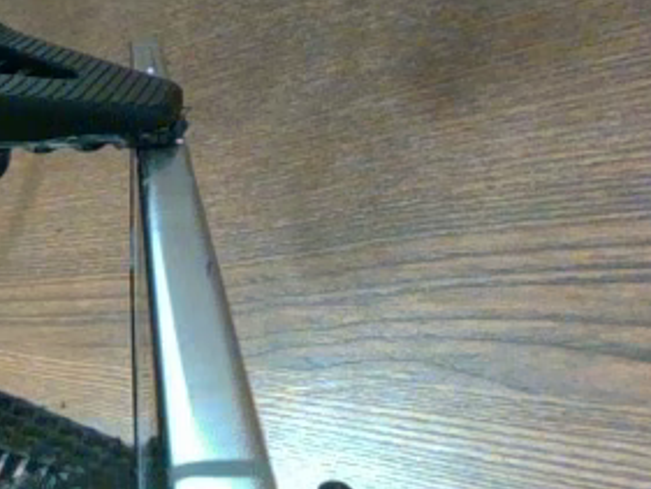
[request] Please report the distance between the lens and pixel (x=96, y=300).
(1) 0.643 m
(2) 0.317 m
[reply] 2
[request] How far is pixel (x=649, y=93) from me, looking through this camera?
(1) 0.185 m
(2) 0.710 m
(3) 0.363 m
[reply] 1
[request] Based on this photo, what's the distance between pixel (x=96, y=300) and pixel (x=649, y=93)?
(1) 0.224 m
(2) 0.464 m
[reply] 1
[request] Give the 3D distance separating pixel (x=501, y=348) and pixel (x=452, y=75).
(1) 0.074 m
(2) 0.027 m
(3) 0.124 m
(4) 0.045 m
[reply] 1
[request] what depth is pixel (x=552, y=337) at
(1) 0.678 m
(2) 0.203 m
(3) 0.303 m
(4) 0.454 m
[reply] 2
